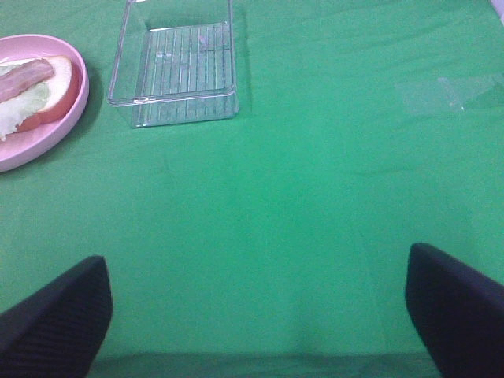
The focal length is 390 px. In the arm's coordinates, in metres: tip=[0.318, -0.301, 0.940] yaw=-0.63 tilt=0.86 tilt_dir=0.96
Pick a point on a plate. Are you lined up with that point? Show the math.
Plate: pixel (21, 147)
Spot straight below the gripper: (252, 345)
Offset right in the picture ≈ -0.246 m
Offset up in the picture ≈ 0.200 m
Picture right, in the arm's axes = (cos(yaw), sin(yaw)) = (cos(-0.63), sin(-0.63)) = (0.808, -0.589)
Picture up, in the arm's axes = (-sin(yaw), cos(yaw)) = (0.589, 0.808)
Move = offset right × picture right + offset up × picture up = -0.246 × (0.808, -0.589) + 0.200 × (0.589, 0.808) = (-0.081, 0.306) m
New position = tip + move = (0.318, -0.301) + (-0.081, 0.306) = (0.237, 0.005) m
Distance to move = √((-0.081)² + 0.306²) = 0.317 m
Lined up (within 0.02 m)? 0.317 ≥ 0.02, so no
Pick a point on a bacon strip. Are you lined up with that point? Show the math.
Bacon strip: pixel (34, 71)
Spot straight below the gripper: (252, 345)
Offset right in the picture ≈ -0.247 m
Offset up in the picture ≈ 0.291 m
Picture right, in the arm's axes = (cos(yaw), sin(yaw)) = (cos(-0.63), sin(-0.63)) = (0.808, -0.589)
Picture up, in the arm's axes = (-sin(yaw), cos(yaw)) = (0.589, 0.808)
Move = offset right × picture right + offset up × picture up = -0.247 × (0.808, -0.589) + 0.291 × (0.589, 0.808) = (-0.028, 0.381) m
New position = tip + move = (0.318, -0.301) + (-0.028, 0.381) = (0.290, 0.080) m
Distance to move = √((-0.028)² + 0.381²) = 0.382 m
Lined up (within 0.02 m)? 0.382 ≥ 0.02, so no
